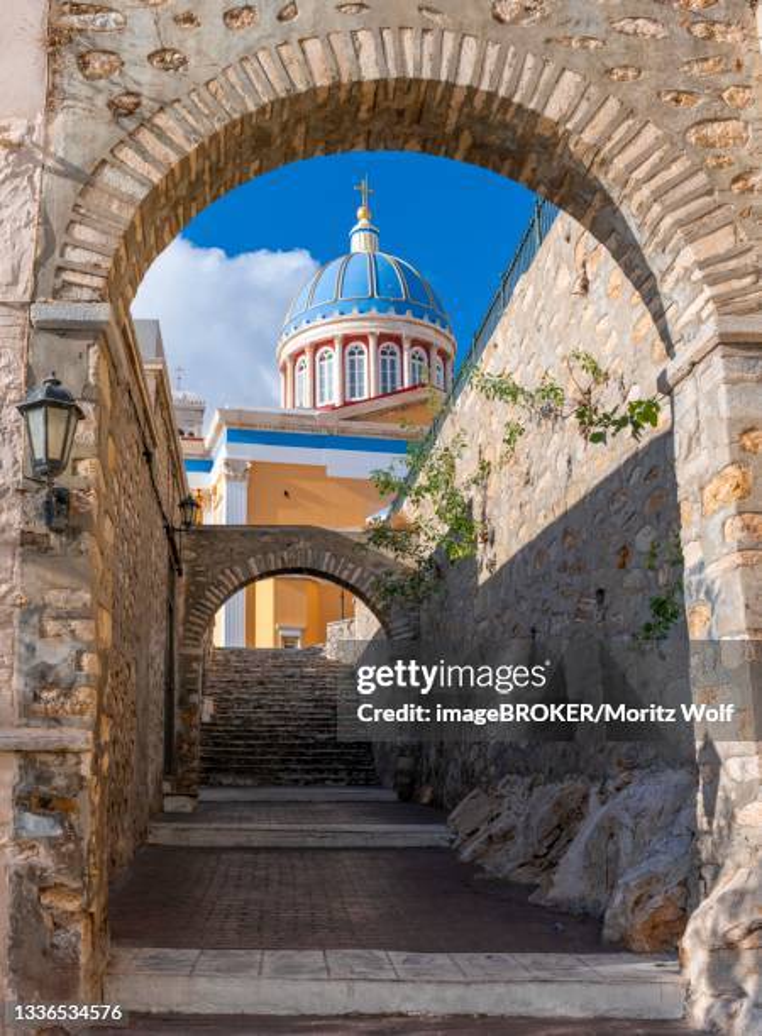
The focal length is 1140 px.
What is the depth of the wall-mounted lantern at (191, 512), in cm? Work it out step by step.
Edge pixels: (188, 494), (191, 527)
Physical size ≈ 40.3 cm
Size in pixels = √((191 - 188)² + (527 - 494)²) = 33 px
Distance from the camera = focal length · physical size / size in pixels = 1140 · 40.3 / 33 = 1392.2 cm
